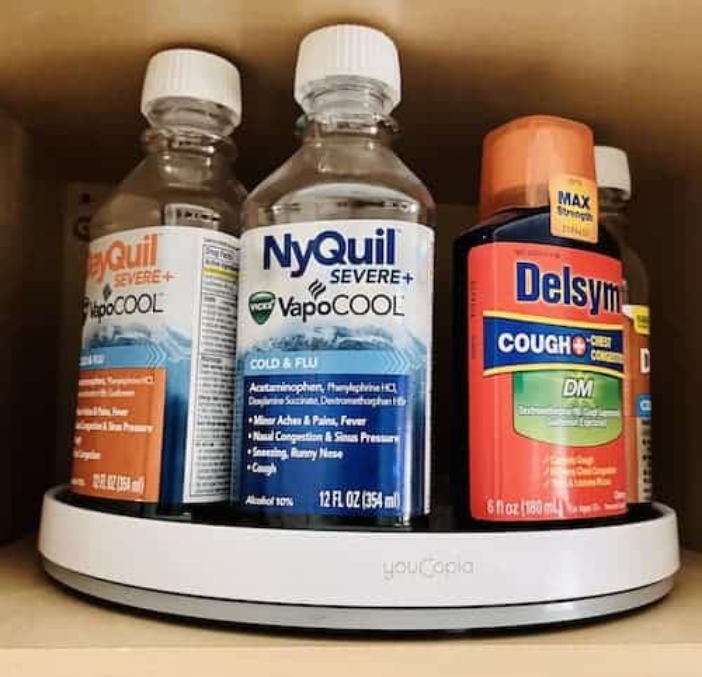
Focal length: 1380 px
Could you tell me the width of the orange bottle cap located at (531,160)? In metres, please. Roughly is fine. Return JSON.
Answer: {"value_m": 0.04}
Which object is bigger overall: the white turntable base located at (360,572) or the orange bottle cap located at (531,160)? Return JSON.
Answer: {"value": "white turntable base"}
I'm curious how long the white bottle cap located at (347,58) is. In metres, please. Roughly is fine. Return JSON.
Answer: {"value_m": 0.04}
